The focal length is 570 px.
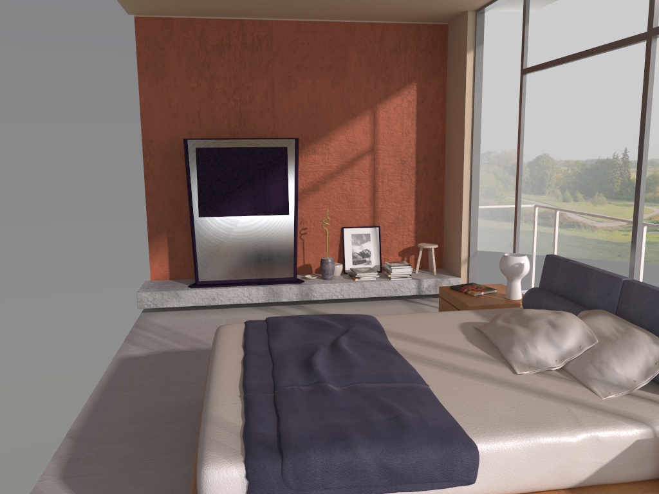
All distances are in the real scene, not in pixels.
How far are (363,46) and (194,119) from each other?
208 centimetres

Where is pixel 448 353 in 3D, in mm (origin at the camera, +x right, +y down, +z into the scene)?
(664, 596, 3194)

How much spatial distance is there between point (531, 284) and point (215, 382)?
15.8 ft

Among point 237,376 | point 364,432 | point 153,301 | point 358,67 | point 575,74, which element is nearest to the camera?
point 364,432

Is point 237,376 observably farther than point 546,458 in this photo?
Yes

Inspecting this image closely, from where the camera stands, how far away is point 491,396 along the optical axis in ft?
8.60

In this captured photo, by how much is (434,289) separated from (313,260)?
1459mm

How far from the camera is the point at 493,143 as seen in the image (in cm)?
2267

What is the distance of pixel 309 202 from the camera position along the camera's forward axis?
21.9ft

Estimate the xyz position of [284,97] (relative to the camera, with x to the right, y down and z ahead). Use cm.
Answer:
(-50, -169, 644)

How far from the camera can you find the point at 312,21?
636 centimetres

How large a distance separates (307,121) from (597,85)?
17690mm

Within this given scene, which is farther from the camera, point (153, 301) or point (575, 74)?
point (575, 74)

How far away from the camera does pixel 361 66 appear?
257 inches

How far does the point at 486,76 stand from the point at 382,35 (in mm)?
17436

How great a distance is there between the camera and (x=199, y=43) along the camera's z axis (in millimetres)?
6208

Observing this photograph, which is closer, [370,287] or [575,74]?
[370,287]

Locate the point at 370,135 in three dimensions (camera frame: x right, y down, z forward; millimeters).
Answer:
(476, -1302, 6654)

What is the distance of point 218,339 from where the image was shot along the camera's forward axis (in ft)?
11.5

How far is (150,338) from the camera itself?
5.33m

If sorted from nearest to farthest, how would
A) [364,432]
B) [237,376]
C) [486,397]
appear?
[364,432], [486,397], [237,376]

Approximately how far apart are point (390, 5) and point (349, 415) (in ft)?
15.3

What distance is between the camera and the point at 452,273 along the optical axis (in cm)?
672
